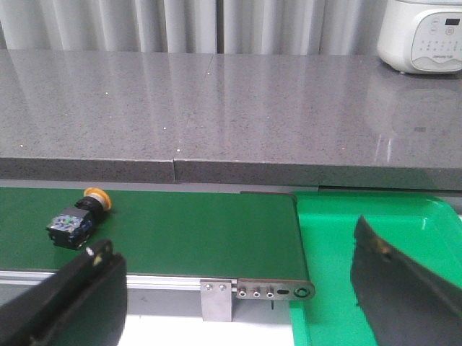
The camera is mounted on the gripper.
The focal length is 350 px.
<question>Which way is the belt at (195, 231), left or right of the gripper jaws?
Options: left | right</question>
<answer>left</answer>
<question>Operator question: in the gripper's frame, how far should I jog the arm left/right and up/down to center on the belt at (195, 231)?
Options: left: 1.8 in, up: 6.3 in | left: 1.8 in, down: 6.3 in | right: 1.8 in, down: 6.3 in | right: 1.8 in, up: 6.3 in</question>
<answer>left: 1.8 in, down: 6.3 in</answer>
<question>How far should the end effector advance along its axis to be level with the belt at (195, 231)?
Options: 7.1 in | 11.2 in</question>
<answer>11.2 in</answer>
